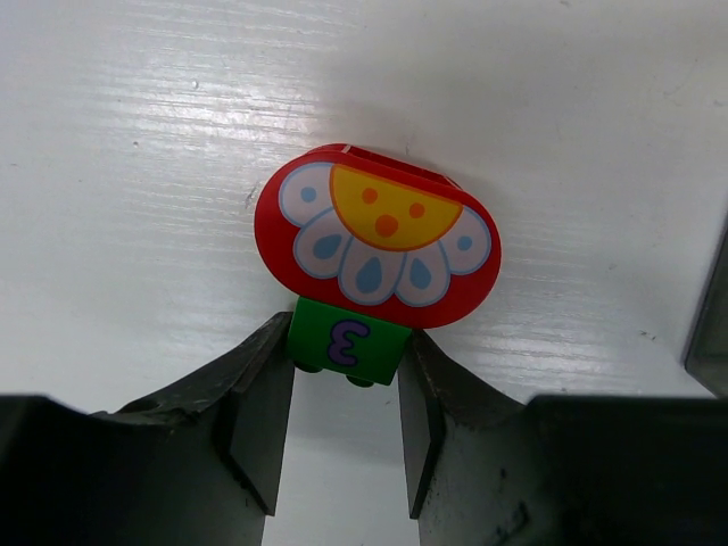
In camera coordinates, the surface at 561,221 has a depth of 0.145 m.
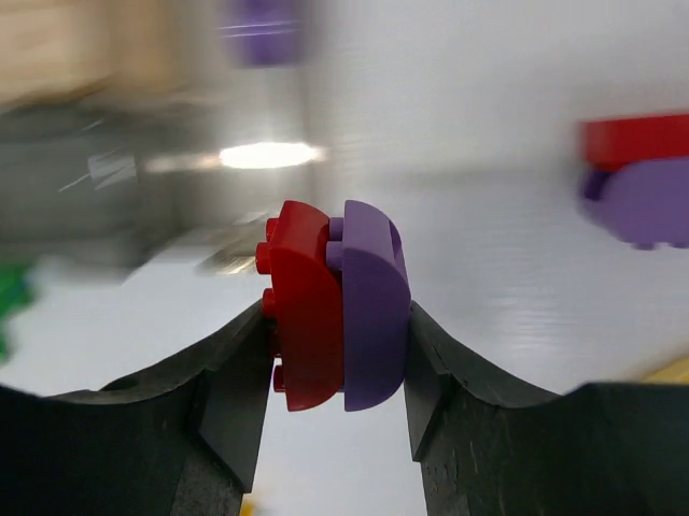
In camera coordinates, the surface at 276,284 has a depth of 0.115 m.
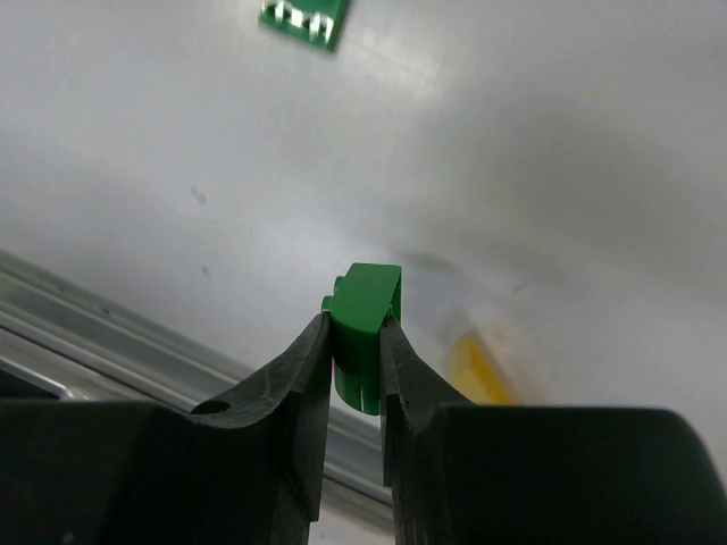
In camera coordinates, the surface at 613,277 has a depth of 0.204 m.
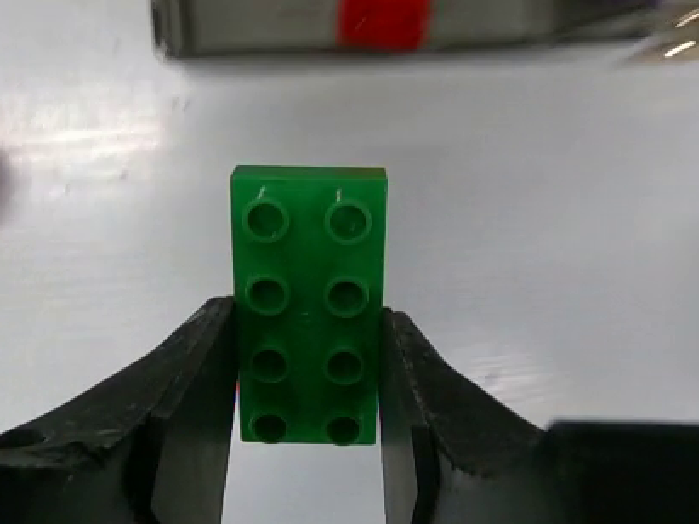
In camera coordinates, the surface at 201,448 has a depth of 0.105 m.
